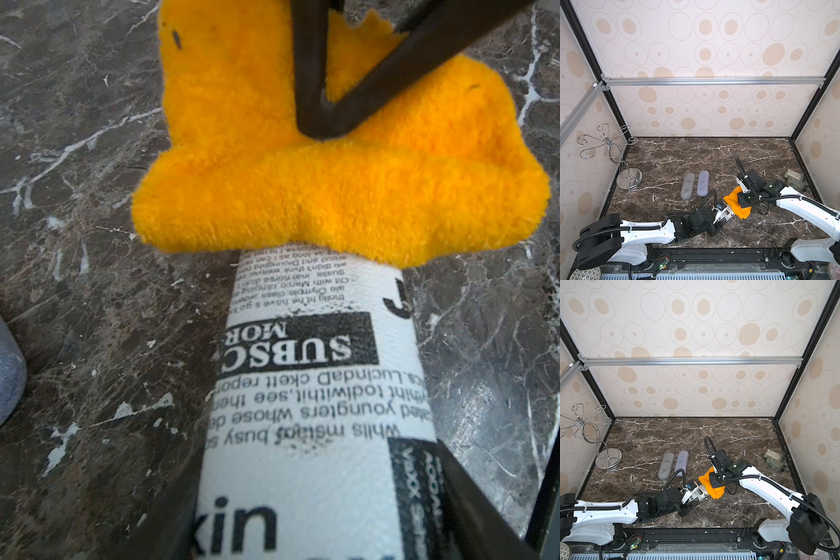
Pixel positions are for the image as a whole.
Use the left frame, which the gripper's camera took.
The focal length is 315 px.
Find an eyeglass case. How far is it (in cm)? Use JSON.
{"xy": [313, 387], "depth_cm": 7.8}
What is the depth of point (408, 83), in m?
0.094
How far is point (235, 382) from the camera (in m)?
0.081
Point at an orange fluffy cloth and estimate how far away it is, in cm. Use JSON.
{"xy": [336, 193], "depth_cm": 9.7}
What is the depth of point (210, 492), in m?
0.067
